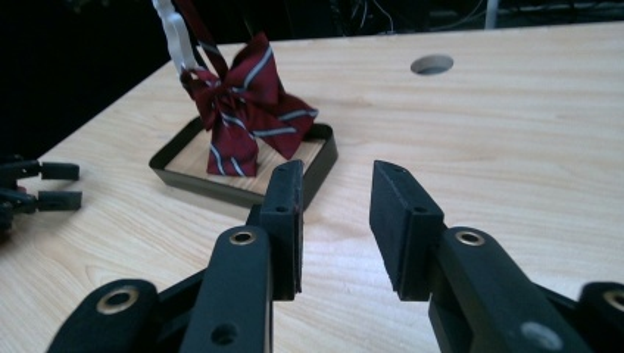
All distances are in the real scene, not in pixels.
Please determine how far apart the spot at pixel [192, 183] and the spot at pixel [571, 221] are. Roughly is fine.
About 31 cm.
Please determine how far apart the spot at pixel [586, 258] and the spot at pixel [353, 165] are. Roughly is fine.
About 18 cm.
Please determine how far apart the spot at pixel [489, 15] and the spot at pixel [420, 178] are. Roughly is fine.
About 149 cm.
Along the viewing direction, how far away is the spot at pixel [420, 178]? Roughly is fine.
About 27 cm.
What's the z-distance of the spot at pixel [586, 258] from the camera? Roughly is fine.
About 19 cm.
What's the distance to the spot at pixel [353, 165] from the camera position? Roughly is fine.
About 30 cm.
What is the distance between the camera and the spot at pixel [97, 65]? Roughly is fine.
About 104 cm.
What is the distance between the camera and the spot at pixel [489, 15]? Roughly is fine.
About 139 cm.
